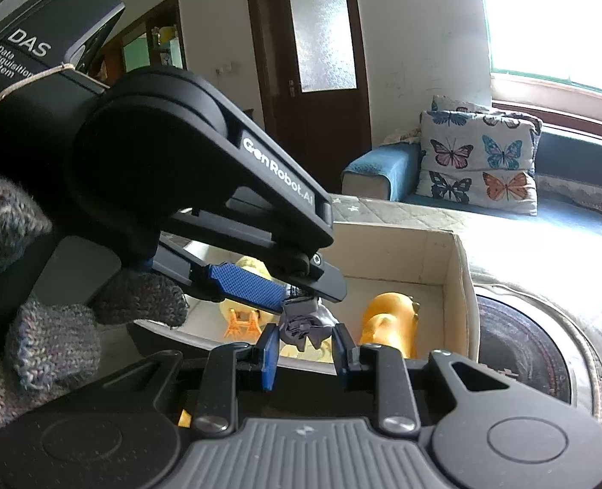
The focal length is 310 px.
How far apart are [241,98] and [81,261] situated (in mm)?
2577

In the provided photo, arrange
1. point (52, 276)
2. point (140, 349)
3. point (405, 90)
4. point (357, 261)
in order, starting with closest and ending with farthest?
point (52, 276), point (140, 349), point (357, 261), point (405, 90)

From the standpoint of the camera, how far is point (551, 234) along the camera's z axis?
39.8 cm

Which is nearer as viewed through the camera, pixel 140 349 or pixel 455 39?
pixel 140 349

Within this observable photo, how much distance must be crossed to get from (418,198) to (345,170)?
0.39 metres

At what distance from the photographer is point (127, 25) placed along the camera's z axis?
8.462 ft

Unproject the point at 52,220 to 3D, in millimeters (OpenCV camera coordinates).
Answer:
(-78, -8, 77)

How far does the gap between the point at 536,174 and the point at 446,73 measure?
75.9cm

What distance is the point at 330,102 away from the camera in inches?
85.13

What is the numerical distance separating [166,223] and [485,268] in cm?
37.8

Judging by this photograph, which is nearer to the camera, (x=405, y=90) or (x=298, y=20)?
(x=405, y=90)

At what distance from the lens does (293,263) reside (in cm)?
12.9

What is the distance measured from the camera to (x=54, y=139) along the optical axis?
0.210ft

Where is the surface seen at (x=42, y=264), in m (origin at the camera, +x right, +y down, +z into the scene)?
(-0.078, 0.005, 0.072)

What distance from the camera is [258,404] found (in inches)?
8.98

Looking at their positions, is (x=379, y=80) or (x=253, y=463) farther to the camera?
(x=379, y=80)

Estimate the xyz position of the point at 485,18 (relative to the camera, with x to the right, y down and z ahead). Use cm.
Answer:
(104.1, -130.0, 123.6)

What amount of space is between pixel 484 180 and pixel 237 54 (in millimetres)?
2021

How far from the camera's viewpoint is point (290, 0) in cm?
196.0

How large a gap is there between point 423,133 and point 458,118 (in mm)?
202

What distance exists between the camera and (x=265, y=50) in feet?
6.82

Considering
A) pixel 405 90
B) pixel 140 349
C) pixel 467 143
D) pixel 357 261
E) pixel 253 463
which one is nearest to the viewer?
pixel 253 463

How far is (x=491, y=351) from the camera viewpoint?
0.797 ft
